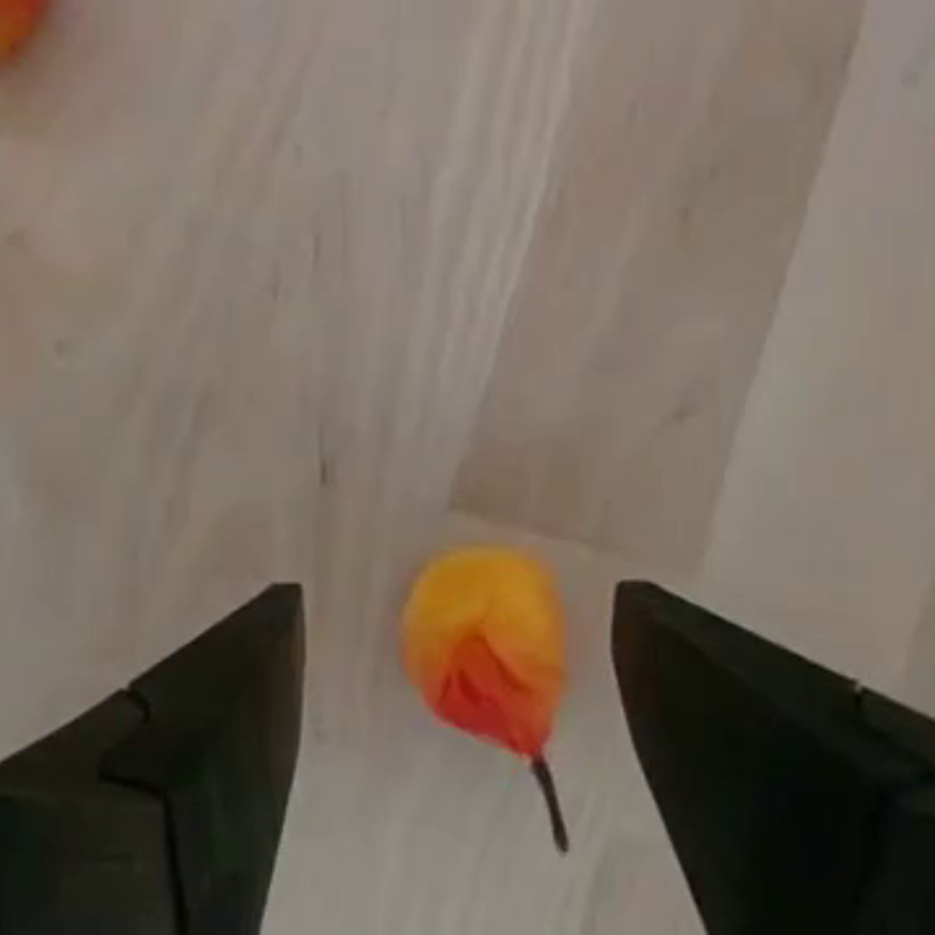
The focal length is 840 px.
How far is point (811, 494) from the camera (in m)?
0.153
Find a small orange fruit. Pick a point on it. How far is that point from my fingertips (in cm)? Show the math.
Where the fingertips would meet: at (457, 611), depth ≈ 10.9 cm
Small orange fruit: at (486, 645), depth ≈ 12.5 cm
Ahead = object depth - fingertip depth = 12.5 - 10.9 = 1.6 cm
Right of the fingertips ≈ 0.6 cm
Down from the fingertips ≈ 0.8 cm
Total distance = √(ahead² + right² + down²) = √(1.6² + 0.6² + 0.8²) = 1.9 cm
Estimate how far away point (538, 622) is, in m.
0.128
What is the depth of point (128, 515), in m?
0.141
